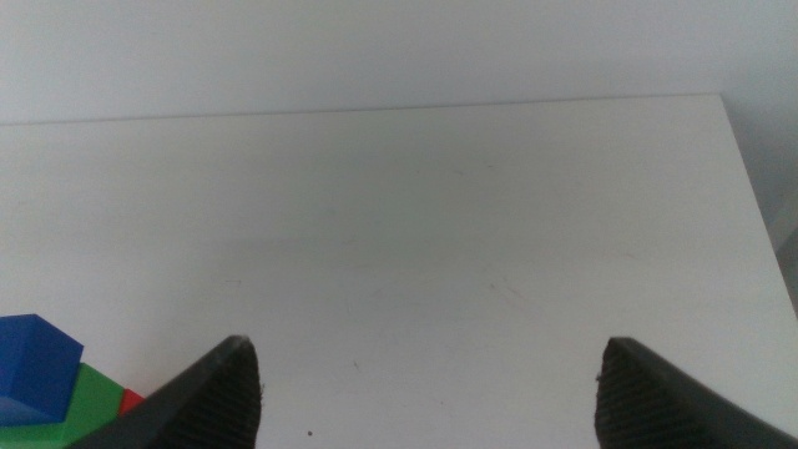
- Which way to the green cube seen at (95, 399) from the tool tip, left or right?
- Left for the green cube seen at (95, 399).
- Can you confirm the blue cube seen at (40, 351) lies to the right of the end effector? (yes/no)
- No
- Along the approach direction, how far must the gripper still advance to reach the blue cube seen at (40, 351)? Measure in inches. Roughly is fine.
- Estimated 7 in.
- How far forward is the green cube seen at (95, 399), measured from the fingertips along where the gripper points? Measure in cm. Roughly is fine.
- The green cube seen at (95, 399): 20 cm.
